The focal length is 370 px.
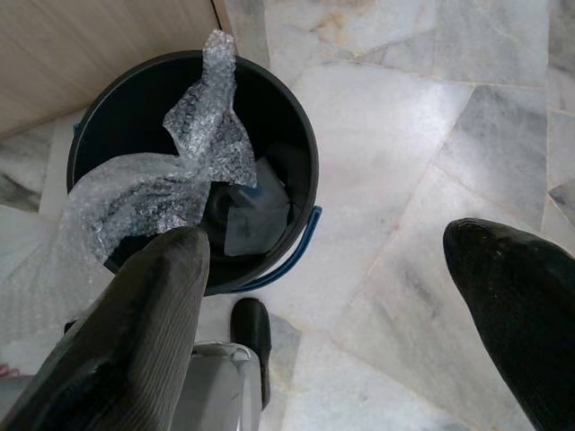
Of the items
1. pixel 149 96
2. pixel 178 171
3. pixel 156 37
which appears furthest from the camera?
pixel 156 37

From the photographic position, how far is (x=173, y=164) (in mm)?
400

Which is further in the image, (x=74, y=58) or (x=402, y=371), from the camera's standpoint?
(x=402, y=371)

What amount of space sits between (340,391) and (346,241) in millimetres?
263

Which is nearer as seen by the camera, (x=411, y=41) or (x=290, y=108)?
(x=290, y=108)

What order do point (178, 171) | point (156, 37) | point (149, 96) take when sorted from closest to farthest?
point (178, 171), point (149, 96), point (156, 37)

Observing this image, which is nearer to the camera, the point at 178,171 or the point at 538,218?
the point at 178,171

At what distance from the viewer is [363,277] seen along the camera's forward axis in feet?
2.174

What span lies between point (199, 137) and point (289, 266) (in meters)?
0.186

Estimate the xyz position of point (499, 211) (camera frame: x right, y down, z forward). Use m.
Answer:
(0.389, -0.007, 0.677)

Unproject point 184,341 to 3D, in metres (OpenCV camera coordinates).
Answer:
(-0.022, 0.027, 0.077)

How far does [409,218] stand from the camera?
26.66 inches

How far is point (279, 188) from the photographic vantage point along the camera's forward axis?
66.5cm

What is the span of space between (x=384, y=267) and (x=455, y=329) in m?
0.163

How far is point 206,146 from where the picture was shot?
423mm

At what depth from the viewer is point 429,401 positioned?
0.634 m

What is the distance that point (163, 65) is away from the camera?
42.9 centimetres

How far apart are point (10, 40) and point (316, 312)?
0.595 meters

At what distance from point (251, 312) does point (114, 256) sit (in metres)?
0.291

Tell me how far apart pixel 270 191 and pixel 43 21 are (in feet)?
1.304

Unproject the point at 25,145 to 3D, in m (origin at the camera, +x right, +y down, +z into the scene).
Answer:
(-0.520, -0.137, 0.716)

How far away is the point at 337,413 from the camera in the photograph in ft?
2.074

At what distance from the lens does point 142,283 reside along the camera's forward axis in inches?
2.58
